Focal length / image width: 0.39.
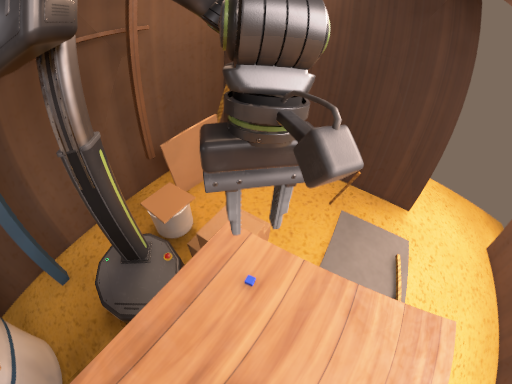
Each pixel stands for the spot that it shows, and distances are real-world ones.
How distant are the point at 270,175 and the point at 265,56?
99mm

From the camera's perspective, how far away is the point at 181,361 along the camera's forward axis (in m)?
0.237

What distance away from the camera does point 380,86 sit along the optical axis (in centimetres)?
123.3

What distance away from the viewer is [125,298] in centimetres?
69.9

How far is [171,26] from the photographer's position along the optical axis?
1.122 metres

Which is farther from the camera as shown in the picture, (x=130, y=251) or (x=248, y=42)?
(x=130, y=251)

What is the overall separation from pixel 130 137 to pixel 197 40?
1.077 metres

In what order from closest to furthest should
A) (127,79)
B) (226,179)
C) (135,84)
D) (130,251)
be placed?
(226,179) < (130,251) < (135,84) < (127,79)

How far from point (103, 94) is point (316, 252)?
186.2 centimetres

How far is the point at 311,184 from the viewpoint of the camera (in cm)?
9.3

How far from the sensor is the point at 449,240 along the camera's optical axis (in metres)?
1.330

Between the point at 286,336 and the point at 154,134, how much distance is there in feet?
5.741

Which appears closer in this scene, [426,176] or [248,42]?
[248,42]

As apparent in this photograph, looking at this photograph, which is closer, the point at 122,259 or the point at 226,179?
the point at 226,179

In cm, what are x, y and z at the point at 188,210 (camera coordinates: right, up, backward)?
(-45.9, -12.6, -129.5)

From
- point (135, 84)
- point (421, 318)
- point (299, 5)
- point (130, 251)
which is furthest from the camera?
point (135, 84)

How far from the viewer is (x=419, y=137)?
1248mm

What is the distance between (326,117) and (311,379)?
72.34 inches

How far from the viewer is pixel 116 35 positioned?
31.97 inches

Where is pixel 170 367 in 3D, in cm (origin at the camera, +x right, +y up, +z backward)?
(-14.7, -30.1, -22.4)

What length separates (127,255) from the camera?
2.656 ft

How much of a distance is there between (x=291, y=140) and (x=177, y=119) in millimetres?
1853

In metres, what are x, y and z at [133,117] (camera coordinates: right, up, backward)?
(-0.966, 0.588, -1.287)
